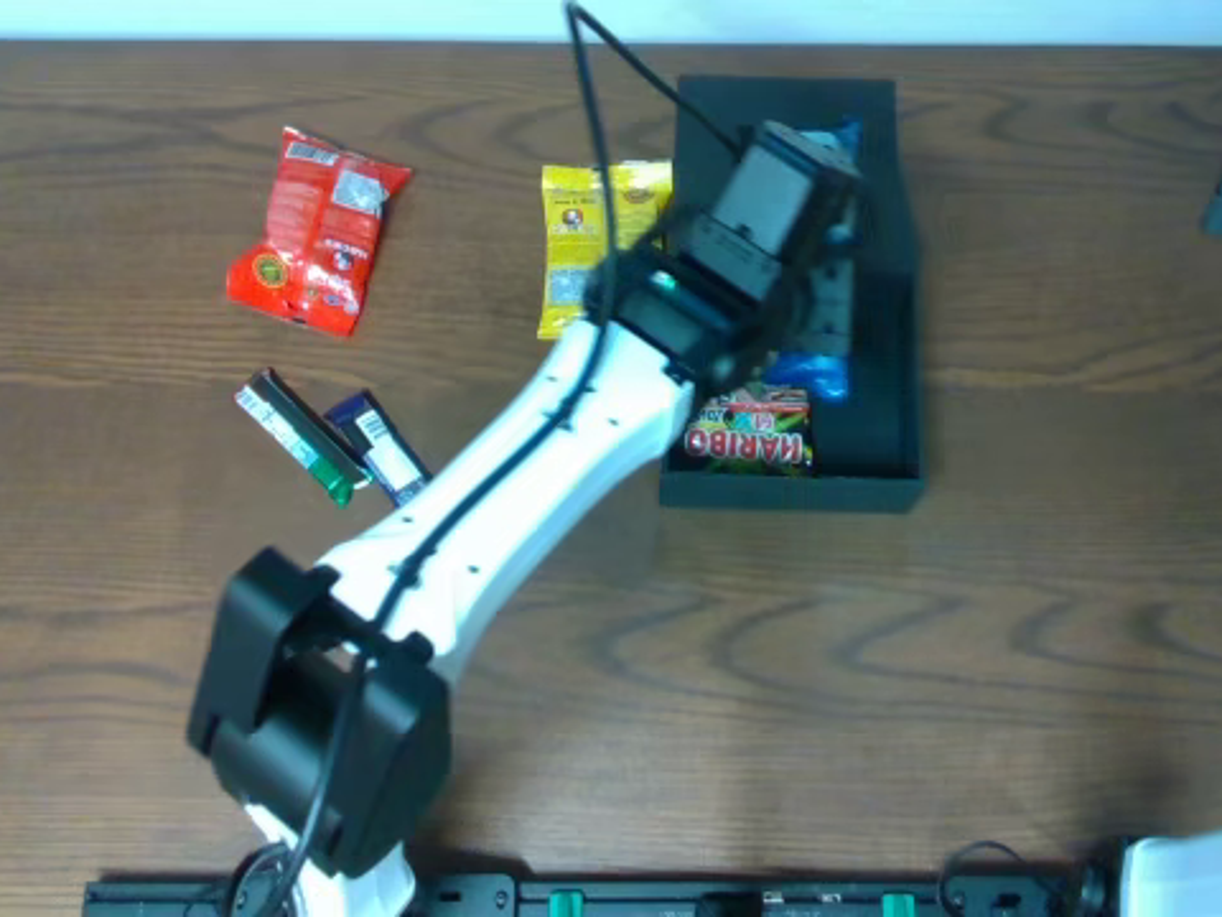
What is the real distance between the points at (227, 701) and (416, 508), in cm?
10.6
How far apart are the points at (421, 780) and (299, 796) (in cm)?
4.8
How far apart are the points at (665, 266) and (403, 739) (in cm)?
25.4
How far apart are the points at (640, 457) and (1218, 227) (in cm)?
37.2
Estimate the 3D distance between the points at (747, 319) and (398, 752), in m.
0.25
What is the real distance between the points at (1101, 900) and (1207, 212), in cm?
40.9
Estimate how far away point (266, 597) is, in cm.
43.5
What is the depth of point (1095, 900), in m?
0.70
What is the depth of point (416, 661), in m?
0.43
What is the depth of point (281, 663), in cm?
48.4
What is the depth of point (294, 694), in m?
0.48
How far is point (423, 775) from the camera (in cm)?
47.7
